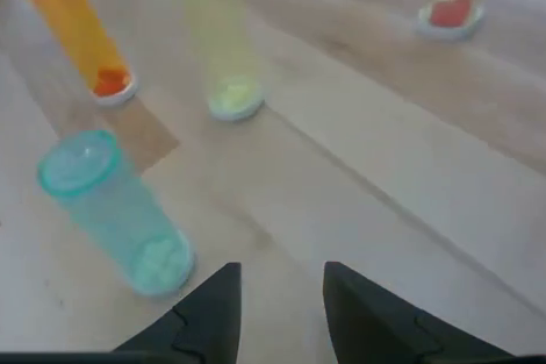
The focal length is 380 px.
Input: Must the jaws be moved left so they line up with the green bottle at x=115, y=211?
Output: yep
